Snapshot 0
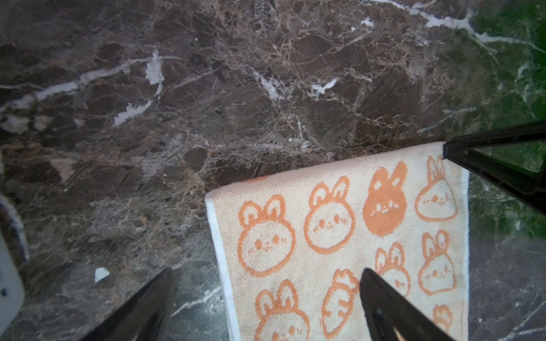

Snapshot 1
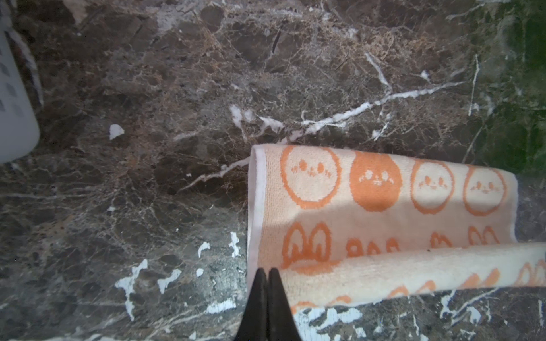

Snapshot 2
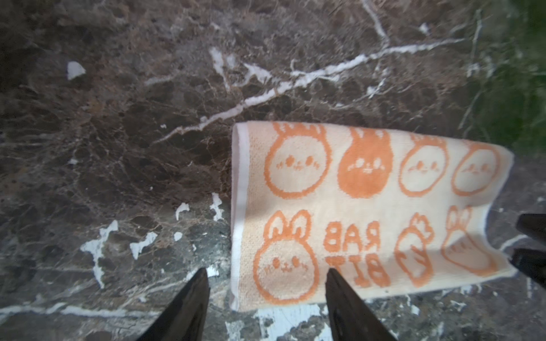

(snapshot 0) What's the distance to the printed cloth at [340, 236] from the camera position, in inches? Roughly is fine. roughly 7 inches
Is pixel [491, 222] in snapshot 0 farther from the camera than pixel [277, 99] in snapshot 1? yes
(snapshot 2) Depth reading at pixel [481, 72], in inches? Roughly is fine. roughly 7 inches
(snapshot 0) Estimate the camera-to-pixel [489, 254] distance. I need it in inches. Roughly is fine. roughly 9 inches
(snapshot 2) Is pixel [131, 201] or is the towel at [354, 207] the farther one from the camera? the towel at [354, 207]
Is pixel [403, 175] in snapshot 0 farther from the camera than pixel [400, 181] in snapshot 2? yes
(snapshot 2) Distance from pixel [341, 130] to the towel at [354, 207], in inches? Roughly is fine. roughly 2 inches
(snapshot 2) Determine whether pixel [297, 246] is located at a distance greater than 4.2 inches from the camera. yes
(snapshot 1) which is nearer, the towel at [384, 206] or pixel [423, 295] the towel at [384, 206]
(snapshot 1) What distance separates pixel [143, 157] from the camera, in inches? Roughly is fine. roughly 5 inches
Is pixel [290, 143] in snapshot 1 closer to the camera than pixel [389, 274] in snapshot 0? yes
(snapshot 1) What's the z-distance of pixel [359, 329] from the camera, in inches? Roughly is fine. roughly 7 inches
